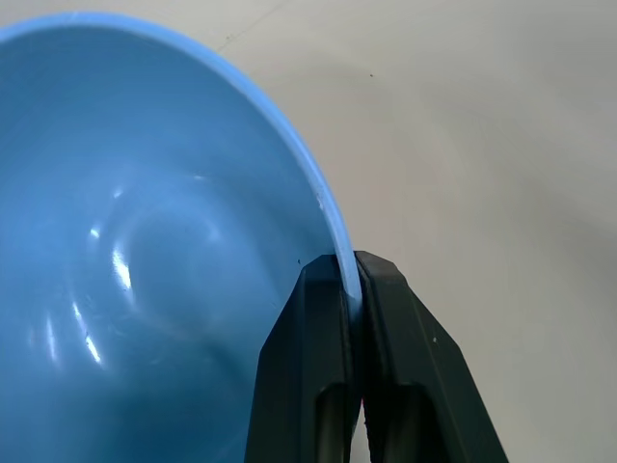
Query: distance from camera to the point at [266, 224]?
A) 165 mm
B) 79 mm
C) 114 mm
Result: C
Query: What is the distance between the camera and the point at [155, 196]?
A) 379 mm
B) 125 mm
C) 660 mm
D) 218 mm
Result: B
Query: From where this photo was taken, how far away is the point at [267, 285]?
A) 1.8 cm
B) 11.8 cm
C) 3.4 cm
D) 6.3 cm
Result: B
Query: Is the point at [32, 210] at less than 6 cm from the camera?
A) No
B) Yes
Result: A
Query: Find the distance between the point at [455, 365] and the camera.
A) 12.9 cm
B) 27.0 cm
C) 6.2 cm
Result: C
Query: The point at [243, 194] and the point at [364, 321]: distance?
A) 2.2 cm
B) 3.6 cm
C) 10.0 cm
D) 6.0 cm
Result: D
